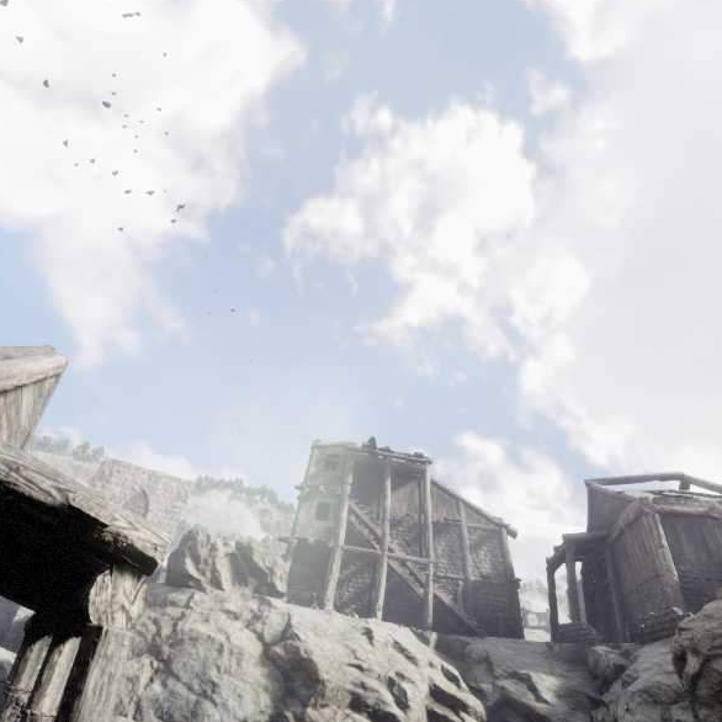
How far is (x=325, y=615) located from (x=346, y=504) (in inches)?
265

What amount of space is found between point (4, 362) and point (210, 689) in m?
10.7

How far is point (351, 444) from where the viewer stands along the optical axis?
2347 cm

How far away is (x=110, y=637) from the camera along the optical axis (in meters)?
3.60

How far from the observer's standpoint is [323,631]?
12.9 m

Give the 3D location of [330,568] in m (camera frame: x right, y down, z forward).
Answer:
(-1.42, 10.09, 18.77)

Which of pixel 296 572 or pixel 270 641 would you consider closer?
pixel 270 641

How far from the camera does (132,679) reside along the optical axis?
11290 mm

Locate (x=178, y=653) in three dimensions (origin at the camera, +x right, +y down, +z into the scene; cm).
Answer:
(-553, 896, 1191)

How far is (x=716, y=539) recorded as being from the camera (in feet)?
51.2

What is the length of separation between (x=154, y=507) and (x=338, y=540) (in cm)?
1478

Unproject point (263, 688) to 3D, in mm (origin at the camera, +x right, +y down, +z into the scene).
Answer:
(-2774, 9393, 11116)

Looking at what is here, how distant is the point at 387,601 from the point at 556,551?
1024 cm

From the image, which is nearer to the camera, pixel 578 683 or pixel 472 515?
pixel 578 683

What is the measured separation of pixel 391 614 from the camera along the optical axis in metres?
19.7

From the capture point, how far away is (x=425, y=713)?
12.4m

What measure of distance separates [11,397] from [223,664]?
1004 centimetres

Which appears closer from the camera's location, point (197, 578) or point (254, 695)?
point (254, 695)

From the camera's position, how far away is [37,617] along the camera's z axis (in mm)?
7577

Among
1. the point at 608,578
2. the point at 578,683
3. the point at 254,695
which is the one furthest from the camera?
the point at 608,578

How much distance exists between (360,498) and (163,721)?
46.4ft

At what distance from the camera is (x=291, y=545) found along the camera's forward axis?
19401 mm

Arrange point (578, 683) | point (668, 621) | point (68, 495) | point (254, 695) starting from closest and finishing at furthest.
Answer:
point (68, 495), point (254, 695), point (668, 621), point (578, 683)
